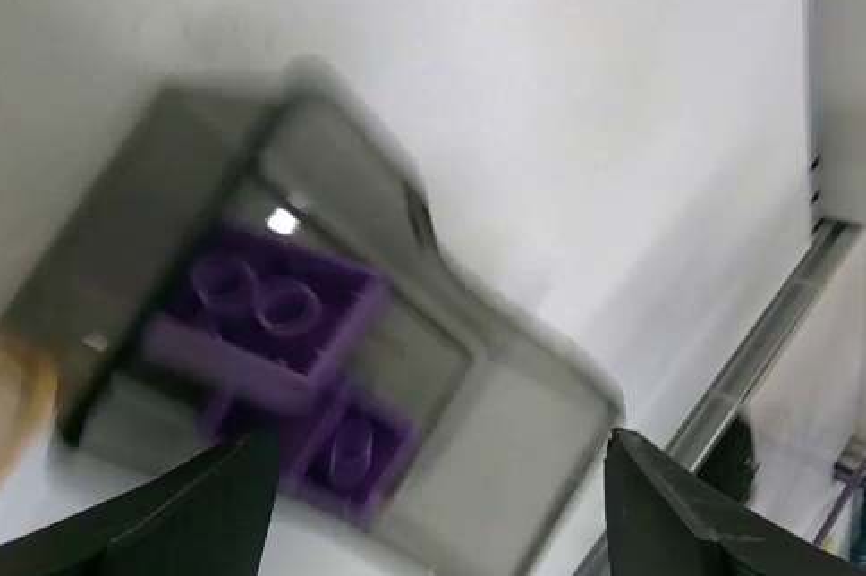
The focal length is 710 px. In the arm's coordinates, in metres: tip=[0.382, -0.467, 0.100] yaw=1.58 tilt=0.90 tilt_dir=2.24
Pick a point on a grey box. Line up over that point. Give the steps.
Grey box: pixel (532, 451)
Spot straight below the gripper: (238, 352)
Offset right in the image ≈ 0.140 m
Offset up in the image ≈ -0.085 m
Image right, in the arm's axes = (cos(yaw), sin(yaw)) = (cos(1.58), sin(1.58)) = (-0.009, 1.000)
Image up, in the arm's axes = (-sin(yaw), cos(yaw)) = (-1.000, -0.009)
Move = offset right * image right + offset up * image up = 0.140 * (-0.009, 1.000) + (-0.085) * (-1.000, -0.009) = (0.084, 0.141) m
New position = tip + move = (0.382, -0.467) + (0.084, 0.141) = (0.466, -0.326) m
Length of the move = sqrt(0.084^2 + 0.141^2) = 0.164 m
Lined up already (within 0.02 m)? 0.164 >= 0.02, so no
